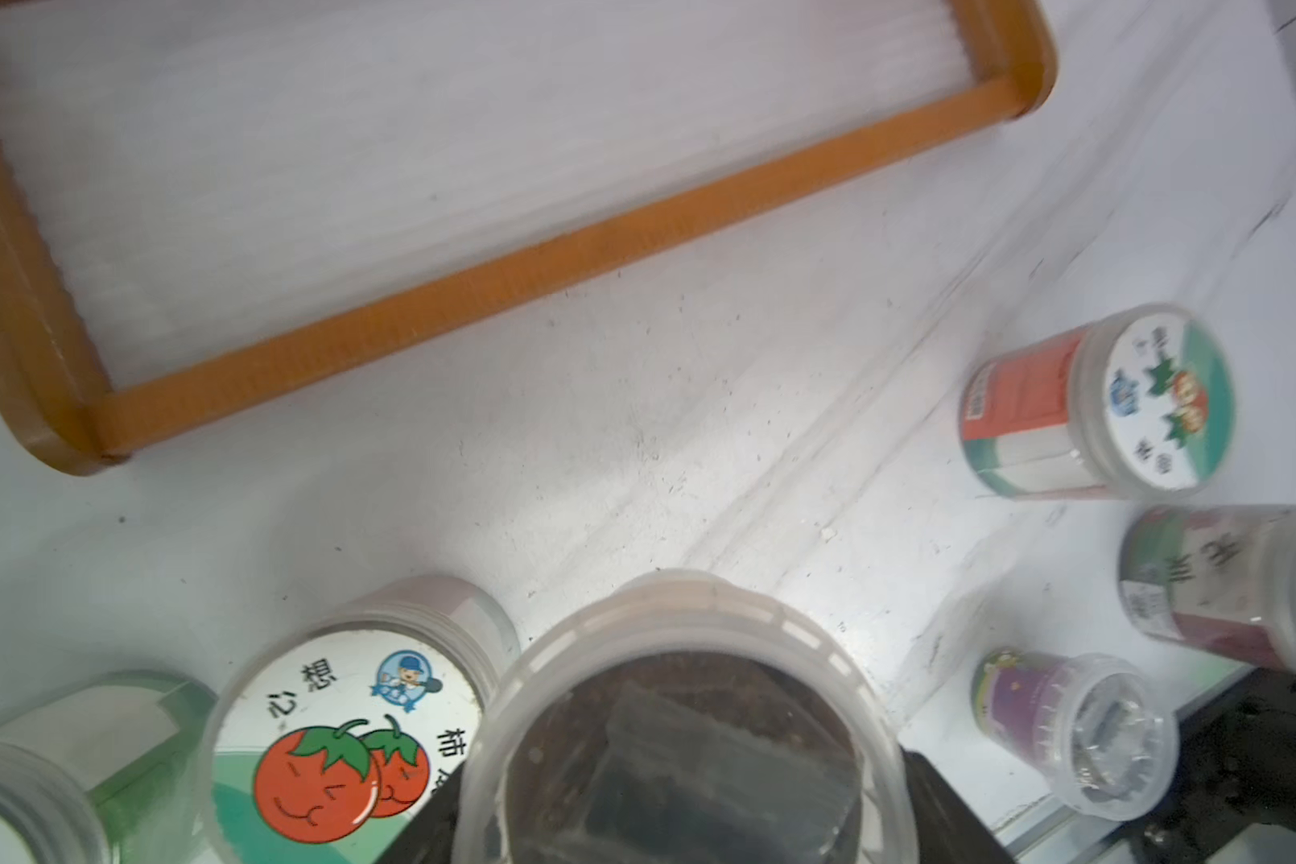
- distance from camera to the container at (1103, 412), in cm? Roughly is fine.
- roughly 22cm
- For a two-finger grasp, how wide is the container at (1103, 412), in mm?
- roughly 75mm
